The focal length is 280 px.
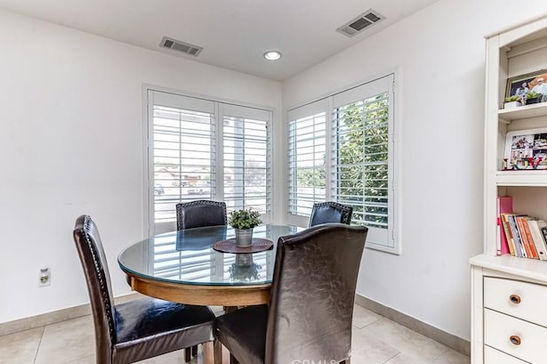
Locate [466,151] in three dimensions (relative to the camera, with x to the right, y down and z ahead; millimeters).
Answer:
(1406, -220, 2010)

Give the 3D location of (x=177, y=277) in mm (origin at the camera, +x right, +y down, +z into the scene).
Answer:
(-456, 452, 1324)

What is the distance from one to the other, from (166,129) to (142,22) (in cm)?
103

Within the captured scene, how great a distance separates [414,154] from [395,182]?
0.28 metres

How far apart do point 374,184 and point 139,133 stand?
246cm

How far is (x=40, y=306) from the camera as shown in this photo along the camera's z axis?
2458 millimetres

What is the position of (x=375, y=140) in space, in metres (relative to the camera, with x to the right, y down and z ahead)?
(0.97, -0.40, 2.63)

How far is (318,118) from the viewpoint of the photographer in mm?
3347

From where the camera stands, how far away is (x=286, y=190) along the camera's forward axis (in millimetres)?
3919

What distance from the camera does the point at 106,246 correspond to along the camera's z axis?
2.76 m

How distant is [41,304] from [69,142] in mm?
1456

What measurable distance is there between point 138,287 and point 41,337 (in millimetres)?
1655

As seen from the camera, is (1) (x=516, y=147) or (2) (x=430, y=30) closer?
(1) (x=516, y=147)

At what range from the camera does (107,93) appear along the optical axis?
9.14ft

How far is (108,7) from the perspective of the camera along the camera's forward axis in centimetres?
227

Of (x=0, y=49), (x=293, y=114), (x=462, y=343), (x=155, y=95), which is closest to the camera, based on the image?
(x=462, y=343)

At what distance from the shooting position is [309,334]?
1.24 metres

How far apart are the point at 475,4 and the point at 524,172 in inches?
50.1

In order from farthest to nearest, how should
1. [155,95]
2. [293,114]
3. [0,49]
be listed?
[293,114]
[155,95]
[0,49]

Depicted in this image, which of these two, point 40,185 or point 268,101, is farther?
point 268,101

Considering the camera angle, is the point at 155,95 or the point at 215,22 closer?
the point at 215,22

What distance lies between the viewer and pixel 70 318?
2.57m

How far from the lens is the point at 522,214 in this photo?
1.69 m
